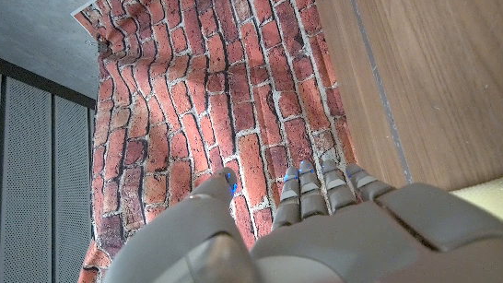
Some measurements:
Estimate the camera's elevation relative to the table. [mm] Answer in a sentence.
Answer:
It's 132 millimeters up.
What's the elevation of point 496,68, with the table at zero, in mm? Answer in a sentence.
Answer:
Its height is 0 millimeters.
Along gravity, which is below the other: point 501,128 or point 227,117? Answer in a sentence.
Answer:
Point 501,128 is lower.
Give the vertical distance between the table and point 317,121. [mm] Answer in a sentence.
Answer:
It's 83 millimeters up.
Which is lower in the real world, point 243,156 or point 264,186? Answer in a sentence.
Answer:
It's point 264,186.
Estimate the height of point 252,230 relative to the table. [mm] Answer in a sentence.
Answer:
Its height is 312 millimeters.
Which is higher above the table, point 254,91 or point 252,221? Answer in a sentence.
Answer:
It's point 252,221.
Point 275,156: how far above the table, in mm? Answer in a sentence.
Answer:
It's 214 millimeters up.
